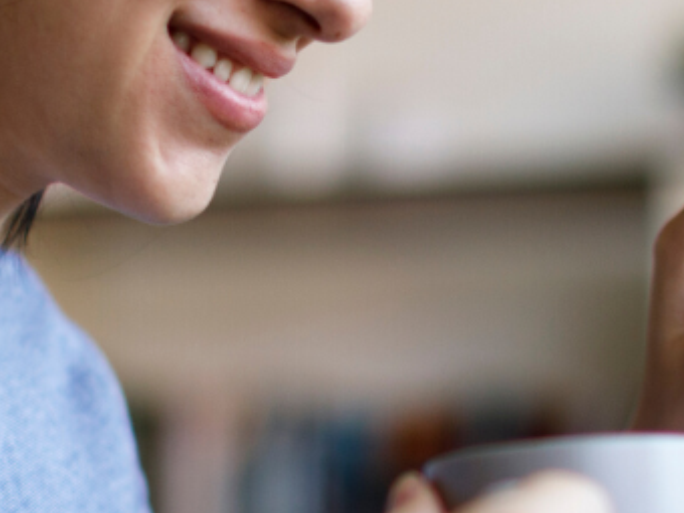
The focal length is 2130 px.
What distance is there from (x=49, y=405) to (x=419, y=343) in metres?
1.55

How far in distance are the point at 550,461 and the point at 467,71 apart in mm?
2001

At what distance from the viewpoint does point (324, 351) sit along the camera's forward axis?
2.60 m

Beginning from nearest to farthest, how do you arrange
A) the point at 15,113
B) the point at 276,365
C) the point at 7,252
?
the point at 15,113 < the point at 7,252 < the point at 276,365

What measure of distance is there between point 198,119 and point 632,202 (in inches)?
56.8

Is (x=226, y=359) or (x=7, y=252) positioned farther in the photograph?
(x=226, y=359)

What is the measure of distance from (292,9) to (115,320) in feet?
5.97

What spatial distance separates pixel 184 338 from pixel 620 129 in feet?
1.96

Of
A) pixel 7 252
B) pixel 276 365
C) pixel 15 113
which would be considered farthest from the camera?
pixel 276 365

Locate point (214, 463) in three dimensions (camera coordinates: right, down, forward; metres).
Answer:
(-0.14, 0.23, 2.33)

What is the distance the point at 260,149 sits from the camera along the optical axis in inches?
98.2

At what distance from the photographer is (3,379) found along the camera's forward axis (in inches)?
39.0

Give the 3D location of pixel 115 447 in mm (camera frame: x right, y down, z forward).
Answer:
(-116, 98, 1096)

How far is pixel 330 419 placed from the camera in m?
2.30

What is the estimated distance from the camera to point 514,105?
2565mm

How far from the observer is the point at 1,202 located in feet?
2.95

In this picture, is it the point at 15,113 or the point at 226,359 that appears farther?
the point at 226,359

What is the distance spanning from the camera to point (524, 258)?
2509mm

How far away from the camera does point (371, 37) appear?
104 inches

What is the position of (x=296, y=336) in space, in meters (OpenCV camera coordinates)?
(-0.05, 0.10, 2.62)

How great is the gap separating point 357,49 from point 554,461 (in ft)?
6.74

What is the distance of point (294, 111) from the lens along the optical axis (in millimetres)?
2515
